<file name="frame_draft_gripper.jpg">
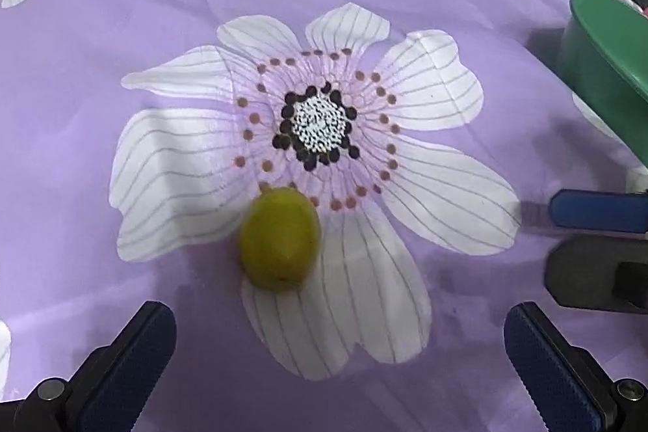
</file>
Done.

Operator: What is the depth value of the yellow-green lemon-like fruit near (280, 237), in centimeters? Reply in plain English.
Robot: 15.3 centimeters.
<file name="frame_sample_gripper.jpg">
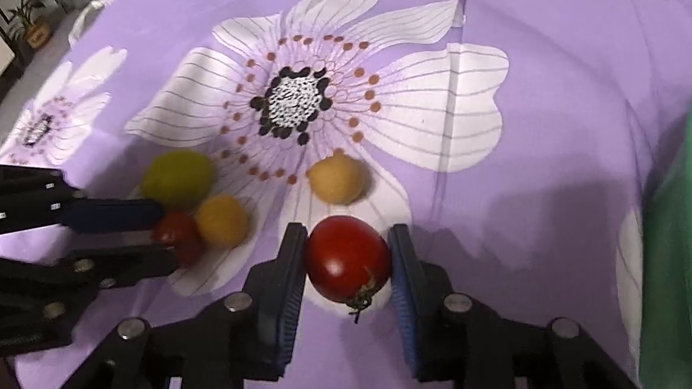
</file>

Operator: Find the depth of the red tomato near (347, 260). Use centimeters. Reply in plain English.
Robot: Maybe 10.3 centimeters.
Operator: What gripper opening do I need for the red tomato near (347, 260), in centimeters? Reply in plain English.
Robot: About 2.9 centimeters across.
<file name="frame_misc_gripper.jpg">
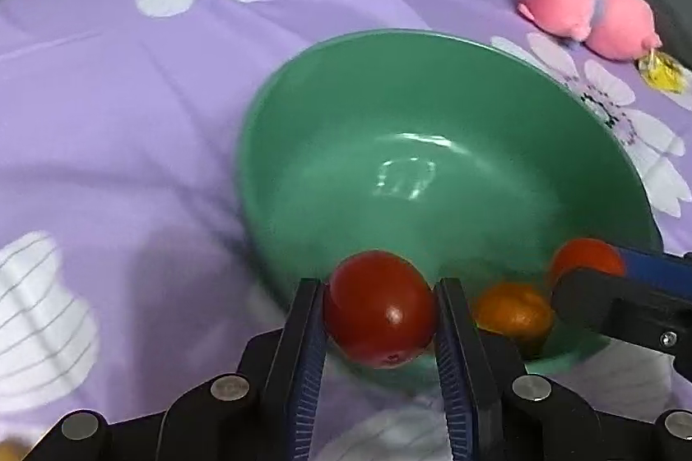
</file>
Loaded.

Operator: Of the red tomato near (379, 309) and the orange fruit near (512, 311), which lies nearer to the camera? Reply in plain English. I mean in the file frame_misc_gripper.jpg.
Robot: It looks like the red tomato is nearer.
